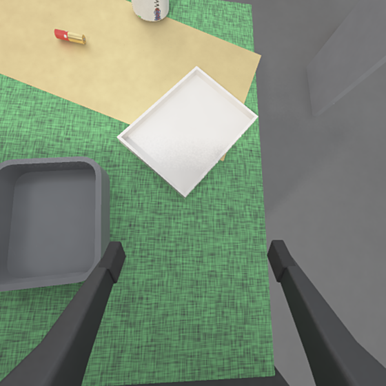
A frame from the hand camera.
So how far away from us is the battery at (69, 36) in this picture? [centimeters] 34.5 centimeters
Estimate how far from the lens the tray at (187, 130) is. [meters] 0.340 meters
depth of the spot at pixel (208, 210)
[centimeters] 31.7 centimeters
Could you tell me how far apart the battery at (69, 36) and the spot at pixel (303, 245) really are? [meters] 1.302 meters
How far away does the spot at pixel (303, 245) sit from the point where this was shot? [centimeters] 110.5 centimeters
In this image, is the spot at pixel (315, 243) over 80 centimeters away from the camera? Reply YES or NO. YES
